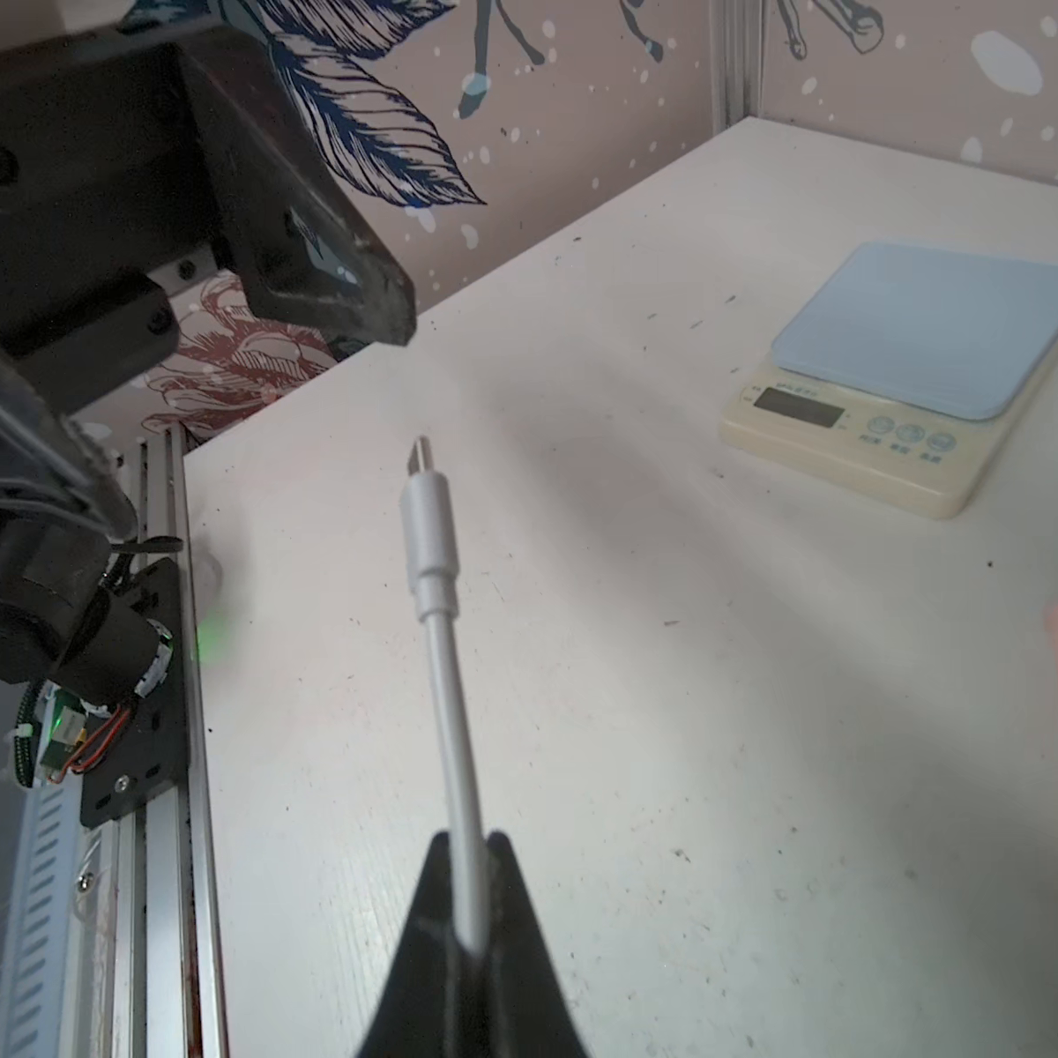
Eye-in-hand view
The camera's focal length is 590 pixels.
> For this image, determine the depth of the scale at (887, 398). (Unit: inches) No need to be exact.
14 inches.
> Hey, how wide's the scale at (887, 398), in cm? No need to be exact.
13 centimetres.
